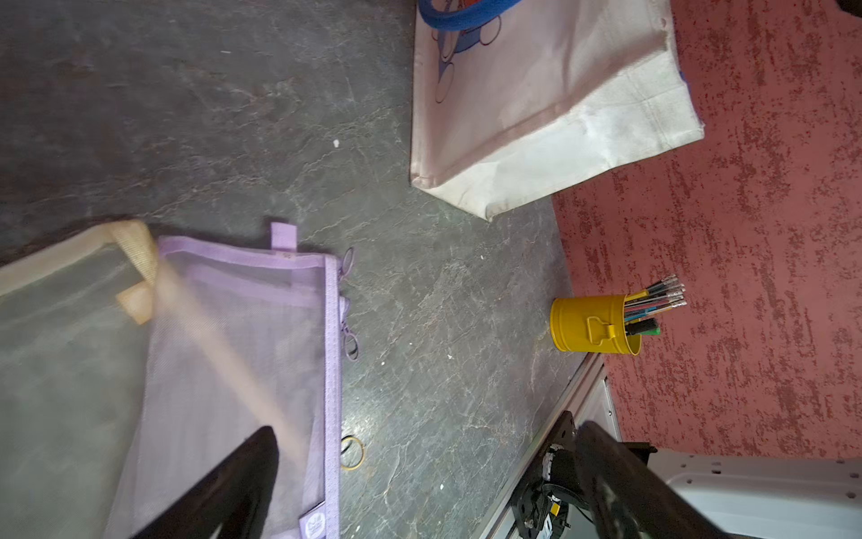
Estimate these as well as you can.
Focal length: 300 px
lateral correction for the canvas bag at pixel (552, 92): Right
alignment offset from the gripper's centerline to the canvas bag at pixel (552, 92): Right: 4 inches, up: 4 inches
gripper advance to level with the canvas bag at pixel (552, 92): 8 inches
